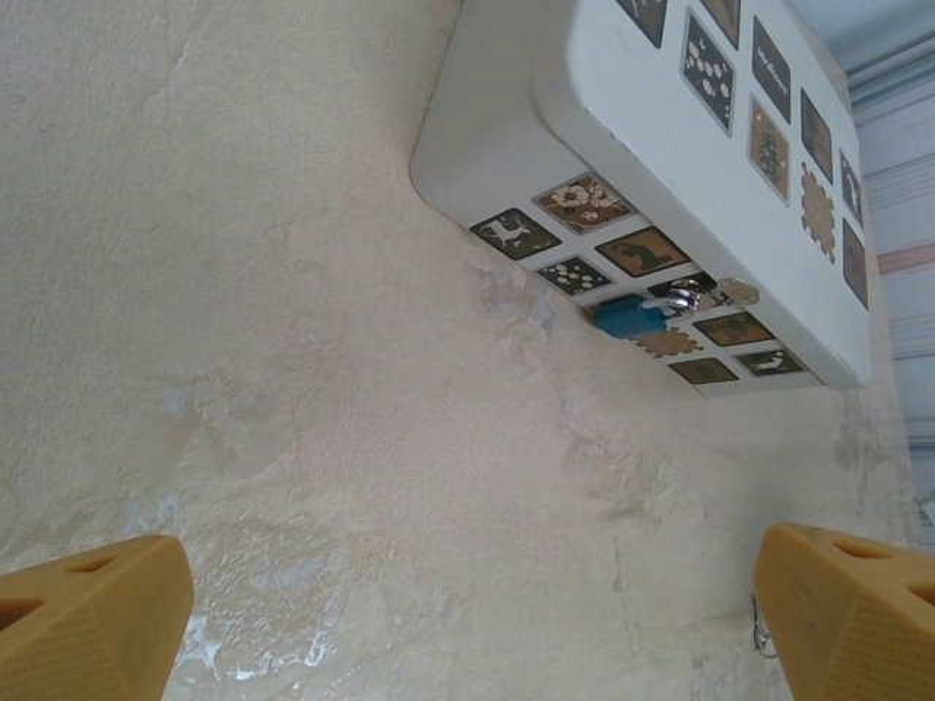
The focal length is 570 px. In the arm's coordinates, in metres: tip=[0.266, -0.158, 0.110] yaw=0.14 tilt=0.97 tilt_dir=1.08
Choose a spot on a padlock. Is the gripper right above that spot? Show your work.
Padlock: pixel (628, 316)
Spot straight below the gripper: (249, 531)
Error right in the picture ≈ 0.152 m
Error up in the picture ≈ 0.092 m
Picture right, in the arm's axes = (cos(yaw), sin(yaw)) = (cos(0.14), sin(0.14)) = (0.990, 0.140)
Picture up, in the arm's axes = (-sin(yaw), cos(yaw)) = (-0.140, 0.990)
Move = error right * picture right + error up * picture up = 0.152 * (0.990, 0.140) + 0.092 * (-0.140, 0.990) = (0.138, 0.112) m
New position = tip + move = (0.266, -0.158) + (0.138, 0.112) = (0.404, -0.046) m
Length of the move = sqrt(0.138^2 + 0.112^2) = 0.178 m
Lined up (within 0.02 m)? 0.178 >= 0.02, so no
